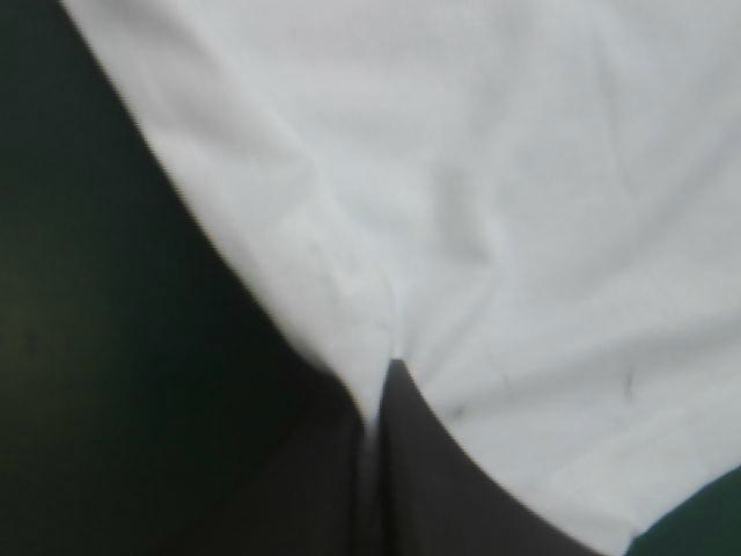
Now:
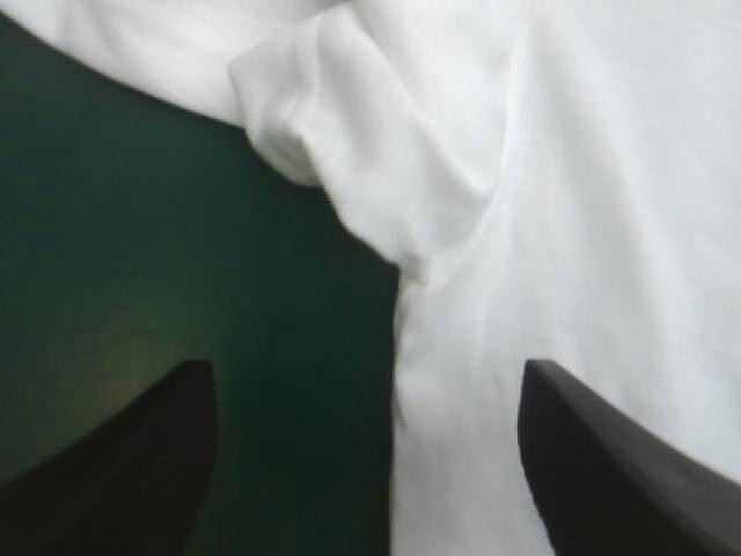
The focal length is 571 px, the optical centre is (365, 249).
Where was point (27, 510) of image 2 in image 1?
on the gripper
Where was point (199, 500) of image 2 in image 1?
on the gripper
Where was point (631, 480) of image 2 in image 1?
on the gripper
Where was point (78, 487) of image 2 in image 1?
on the gripper
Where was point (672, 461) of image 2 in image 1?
on the gripper
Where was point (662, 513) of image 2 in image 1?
on the gripper
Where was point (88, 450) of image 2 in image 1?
on the gripper
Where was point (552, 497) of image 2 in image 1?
on the gripper
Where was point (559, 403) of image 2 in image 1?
on the gripper
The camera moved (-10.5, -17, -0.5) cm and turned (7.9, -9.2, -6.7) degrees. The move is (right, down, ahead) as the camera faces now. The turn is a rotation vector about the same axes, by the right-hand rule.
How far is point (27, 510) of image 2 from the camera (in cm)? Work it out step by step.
Match in image 1: it moves with the camera, so can't triangulate
Depth by eye ≈ 6.7 cm
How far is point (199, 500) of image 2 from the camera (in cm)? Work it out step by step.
Match in image 1: it moves with the camera, so can't triangulate
Depth by eye ≈ 11.0 cm
